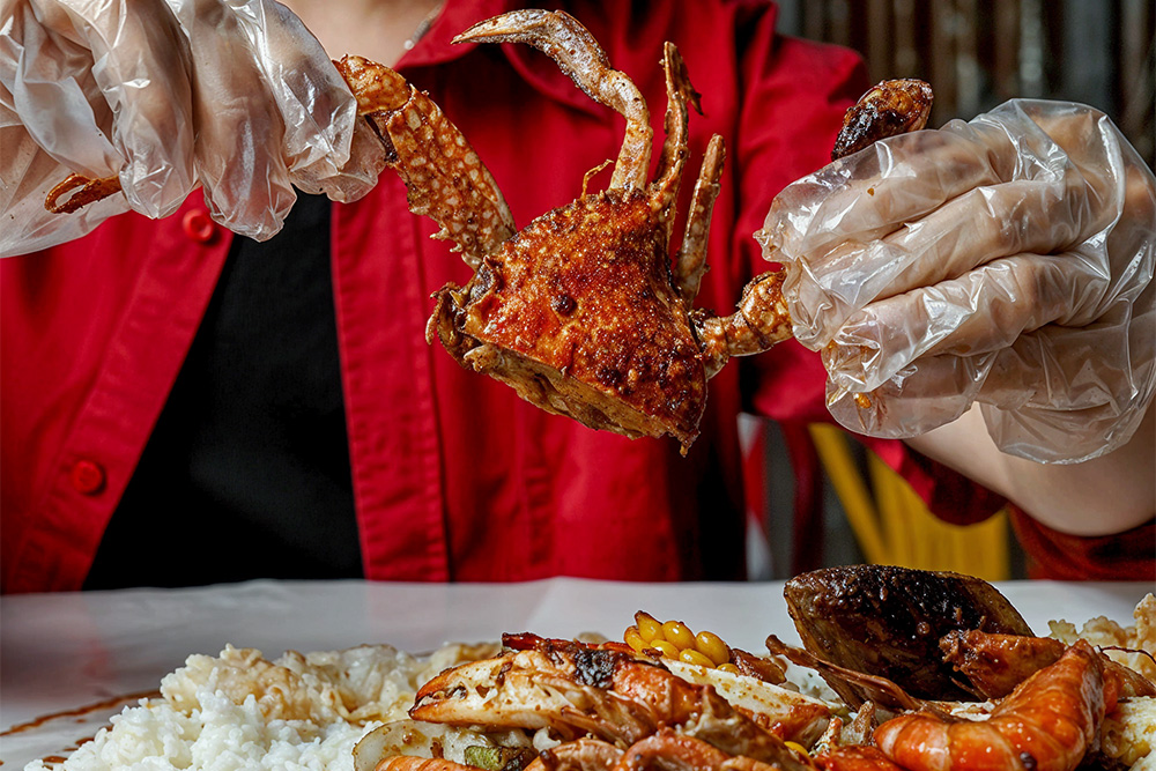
<question>Estimate the crab shell at column 584, row 318's real width, not how big it looks in the image. Answer in a sentence.</question>
<answer>The breadth of the crab shell at column 584, row 318 is about 0.068 meters.</answer>
<question>Determine the physical width of the crab leg at column 431, row 161. Answer in a sentence.</question>
<answer>To fit around the crab leg at column 431, row 161, the fingers should spread 0.020 meters.</answer>
<question>please estimate depth for the crab shell at column 584, row 318
Answer in a sentence.</question>
<answer>In this image, the depth of the crab shell at column 584, row 318 is roughly 0.398 meters.</answer>
